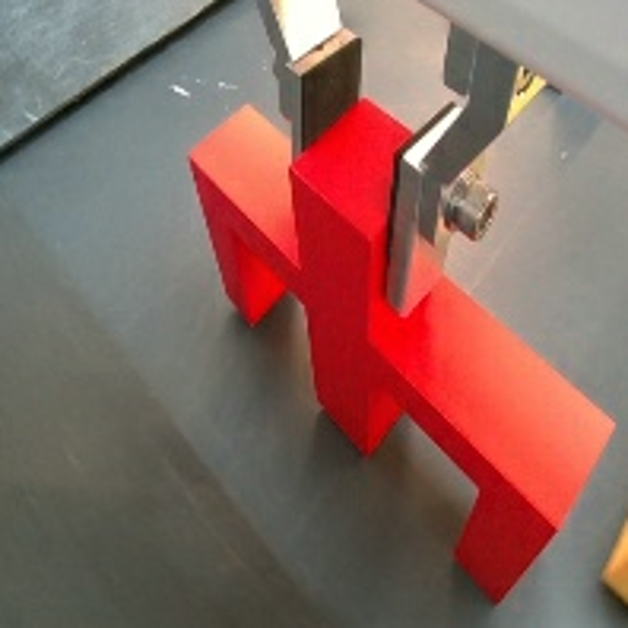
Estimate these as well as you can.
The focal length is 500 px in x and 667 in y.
How much distance separates the camera from the spot at (x=226, y=150)? Give it in metres. Return JSON. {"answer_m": 0.192}
please estimate depth for the spot at (x=566, y=420)
Give it in metres. Return JSON. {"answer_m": 0.133}
I'd like the distance from the camera to the spot at (x=118, y=436). Give it in metres. Return JSON. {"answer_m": 0.184}
Is the spot at (x=531, y=486) nearer to the point the photo was taken from than the spot at (x=223, y=575)? Return JSON. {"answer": true}
What distance is the spot at (x=509, y=321) from the camera at? Give it in metres. Return JSON. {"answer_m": 0.231}
Can you tell if the spot at (x=461, y=321) is more than 0.22 metres away from the camera? Return JSON. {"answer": false}
Taking depth into account, what's the distance between the spot at (x=223, y=575) and the spot at (x=118, y=436)? Give it in metres. Return JSON. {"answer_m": 0.058}
